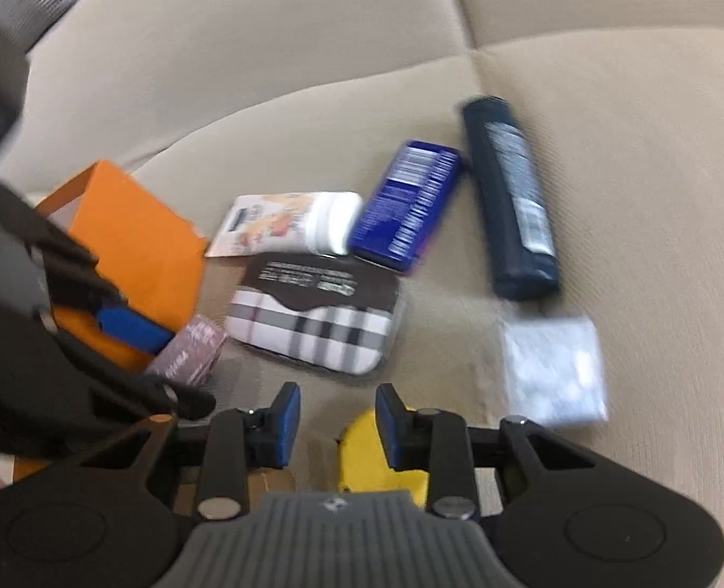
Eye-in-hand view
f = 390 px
Along the viewing direction, how far away is the surface at (75, 121)? Roughly is fine. 47 centimeters.
How far is the surface at (533, 0) away from the surface at (268, 441)? Roughly is fine. 34 centimeters.
Range to the surface at (268, 441)? Roughly is fine. 9 centimeters.
Distance of the surface at (431, 109) from the lens? Roughly is fine. 25 centimeters.
Give me the range from the camera to the surface at (533, 0). Roughly is fine. 23 centimeters.
Which sits closer to the camera, the surface at (582, 585) or the surface at (408, 388), in this frame? The surface at (582, 585).
What depth would a depth sensor at the camera report for the surface at (670, 327)? Roughly is fine. 13 centimeters.
The surface at (431, 109) to the surface at (670, 327), how far? Roughly is fine. 20 centimeters.
